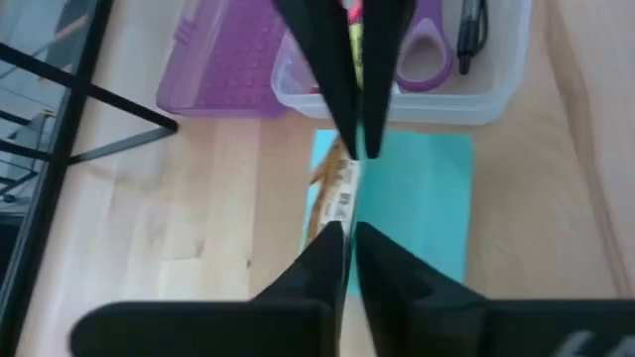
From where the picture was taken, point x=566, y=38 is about 15.8 centimetres away.
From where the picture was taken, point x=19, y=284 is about 34.4 centimetres away.
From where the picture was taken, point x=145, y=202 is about 29.2 centimetres away.
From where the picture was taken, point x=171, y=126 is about 29.5 centimetres away.
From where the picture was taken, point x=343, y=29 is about 9.3 centimetres away.
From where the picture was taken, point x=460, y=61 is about 17.8 centimetres away.
